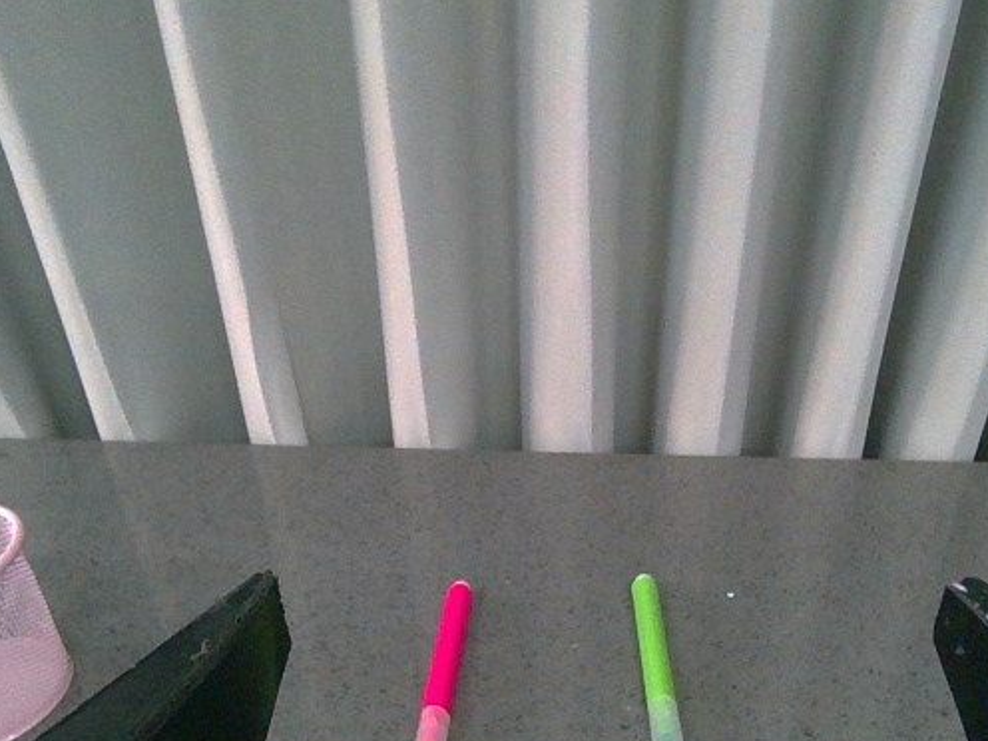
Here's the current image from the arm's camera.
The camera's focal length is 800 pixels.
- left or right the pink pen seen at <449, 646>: left
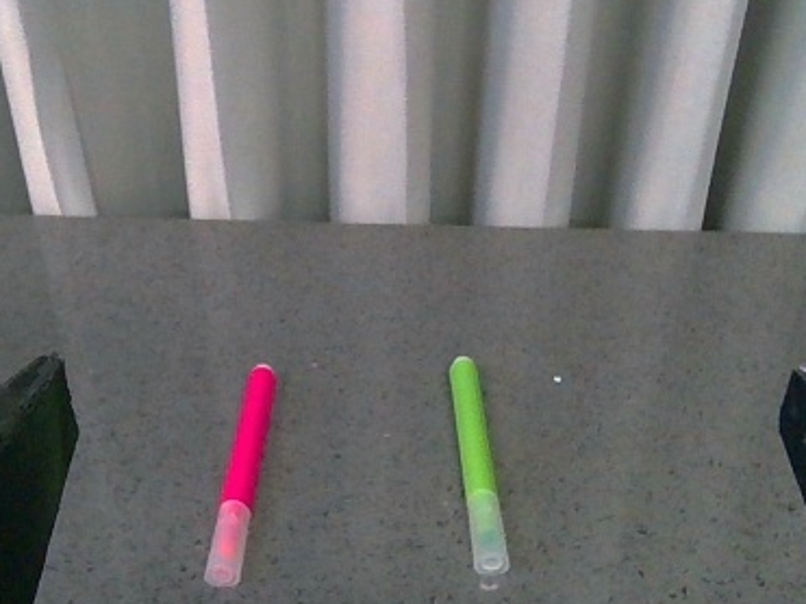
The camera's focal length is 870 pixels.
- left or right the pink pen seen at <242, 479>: left
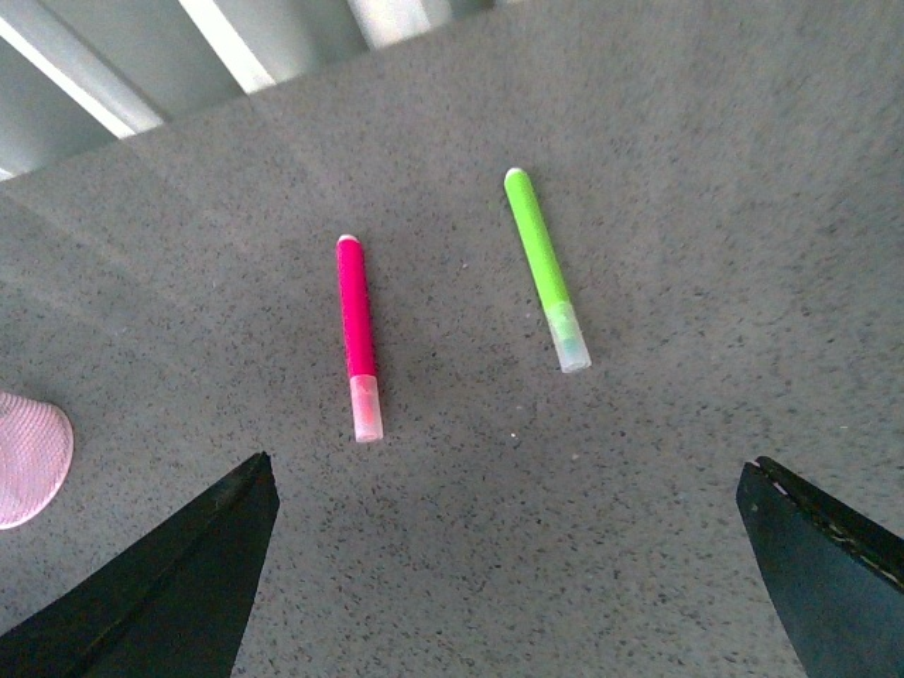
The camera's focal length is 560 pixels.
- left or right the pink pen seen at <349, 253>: left
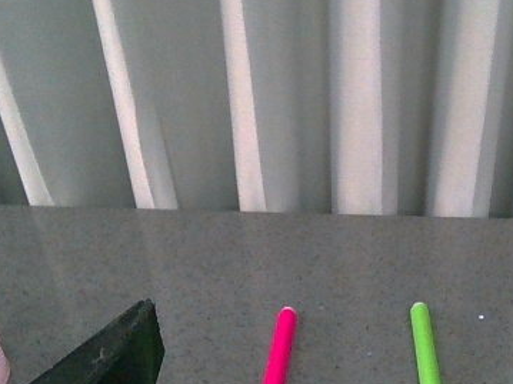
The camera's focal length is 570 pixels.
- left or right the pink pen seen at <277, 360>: left
